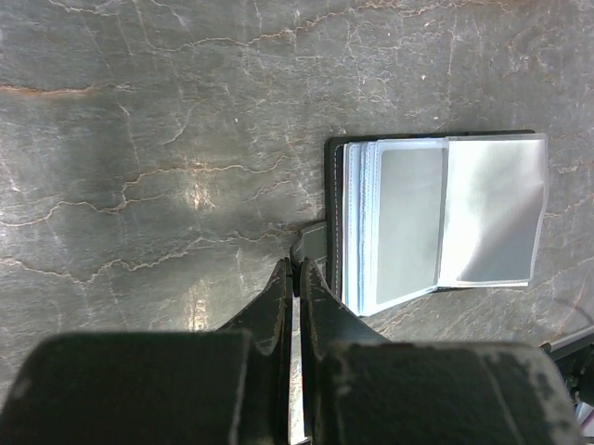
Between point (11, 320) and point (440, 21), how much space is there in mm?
246

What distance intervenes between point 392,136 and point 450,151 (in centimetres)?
3.2

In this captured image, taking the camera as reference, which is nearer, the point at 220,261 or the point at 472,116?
the point at 220,261

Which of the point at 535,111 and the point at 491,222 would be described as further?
the point at 535,111

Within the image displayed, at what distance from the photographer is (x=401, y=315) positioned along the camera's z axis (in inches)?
9.38

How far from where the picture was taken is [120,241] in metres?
0.139

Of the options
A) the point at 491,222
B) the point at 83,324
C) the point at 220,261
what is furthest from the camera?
the point at 491,222

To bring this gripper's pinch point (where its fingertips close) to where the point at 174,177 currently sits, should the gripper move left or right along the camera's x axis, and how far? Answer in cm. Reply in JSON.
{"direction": "left", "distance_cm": 4.9}

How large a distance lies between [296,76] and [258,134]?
0.107 ft

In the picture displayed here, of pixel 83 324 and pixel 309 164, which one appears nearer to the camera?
pixel 83 324

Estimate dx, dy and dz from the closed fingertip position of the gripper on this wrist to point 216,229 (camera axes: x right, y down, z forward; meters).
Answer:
(-0.035, -0.017, 0.010)

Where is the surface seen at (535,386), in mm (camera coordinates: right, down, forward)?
(20, 14, 31)

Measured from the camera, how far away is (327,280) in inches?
7.70

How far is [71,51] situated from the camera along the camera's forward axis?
0.119 metres

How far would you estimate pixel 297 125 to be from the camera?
0.170 metres

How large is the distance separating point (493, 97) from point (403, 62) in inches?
3.49

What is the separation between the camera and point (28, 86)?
115mm

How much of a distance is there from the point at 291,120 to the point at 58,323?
125mm

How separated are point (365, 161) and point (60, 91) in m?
0.126

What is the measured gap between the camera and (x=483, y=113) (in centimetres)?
24.1

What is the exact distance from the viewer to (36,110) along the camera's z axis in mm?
118

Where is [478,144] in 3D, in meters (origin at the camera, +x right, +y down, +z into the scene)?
(0.098, -0.044, 0.200)

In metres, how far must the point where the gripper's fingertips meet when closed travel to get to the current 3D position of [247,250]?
0.032

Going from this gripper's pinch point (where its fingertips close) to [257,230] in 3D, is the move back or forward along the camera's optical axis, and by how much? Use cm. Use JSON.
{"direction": "forward", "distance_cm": 2.0}

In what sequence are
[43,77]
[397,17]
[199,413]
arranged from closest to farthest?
1. [199,413]
2. [43,77]
3. [397,17]

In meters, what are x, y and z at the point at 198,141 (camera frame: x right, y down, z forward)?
(-0.042, -0.033, 0.147)

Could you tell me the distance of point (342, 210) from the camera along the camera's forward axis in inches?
7.22
